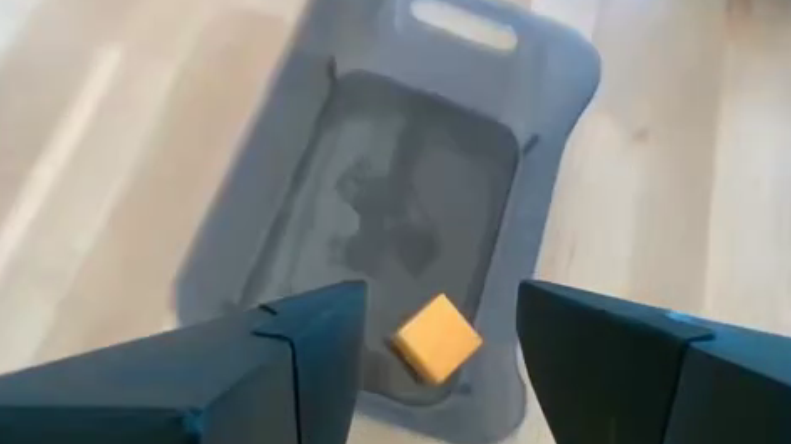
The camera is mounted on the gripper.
how wide the small orange block is (m)? Roughly is fine.
approx. 0.03 m
the depth at the small orange block (m)? Roughly is fine.
approx. 0.26 m
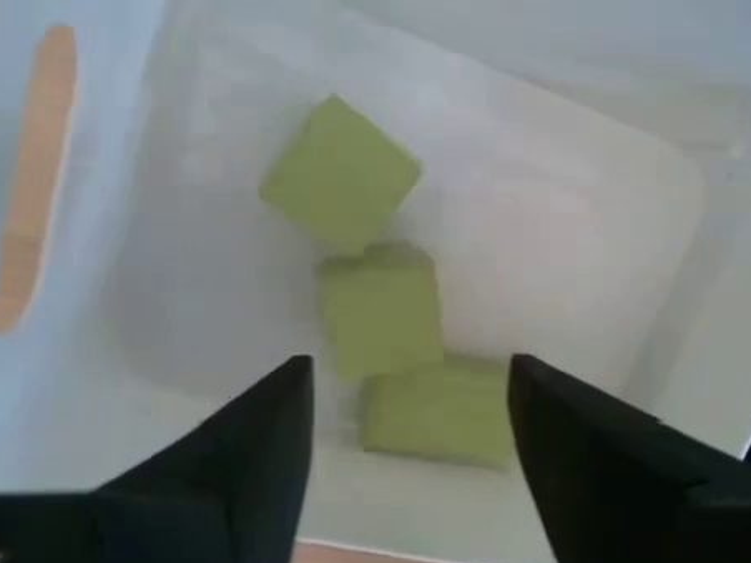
how wide the light green cube located at (339, 181) is (m)? Roughly is fine.
approx. 0.03 m
the depth at the light green cube located at (339, 181) (m)? Roughly is fine.
approx. 0.14 m
